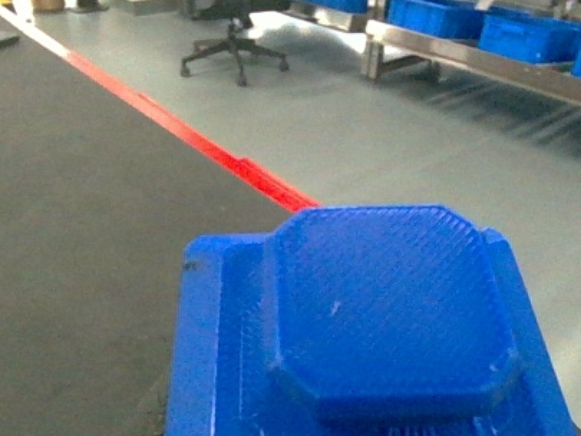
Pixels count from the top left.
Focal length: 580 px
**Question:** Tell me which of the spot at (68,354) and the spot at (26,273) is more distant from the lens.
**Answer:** the spot at (26,273)

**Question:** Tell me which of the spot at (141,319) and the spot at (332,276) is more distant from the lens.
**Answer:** the spot at (141,319)

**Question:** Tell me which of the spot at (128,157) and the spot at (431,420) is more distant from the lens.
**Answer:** the spot at (128,157)

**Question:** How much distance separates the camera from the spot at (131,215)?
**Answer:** 59.2 centimeters

